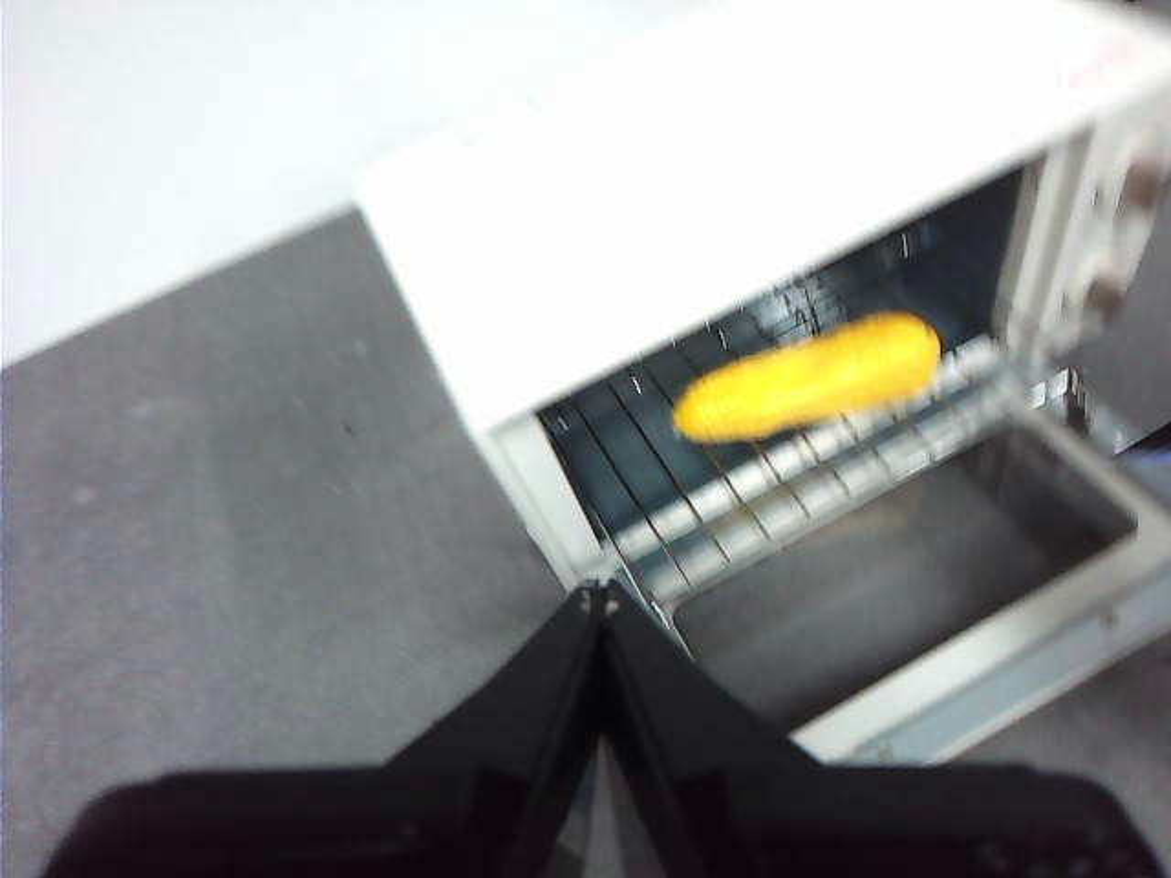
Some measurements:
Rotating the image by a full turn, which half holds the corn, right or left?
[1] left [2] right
[2] right
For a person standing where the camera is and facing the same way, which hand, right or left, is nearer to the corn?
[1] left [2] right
[2] right
